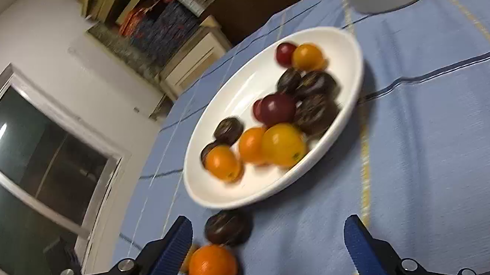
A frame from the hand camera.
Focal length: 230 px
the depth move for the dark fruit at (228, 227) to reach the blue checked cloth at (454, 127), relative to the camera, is closer
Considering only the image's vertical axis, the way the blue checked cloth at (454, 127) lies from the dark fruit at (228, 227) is up.
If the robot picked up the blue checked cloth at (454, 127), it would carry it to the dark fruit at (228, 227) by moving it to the left in the frame.
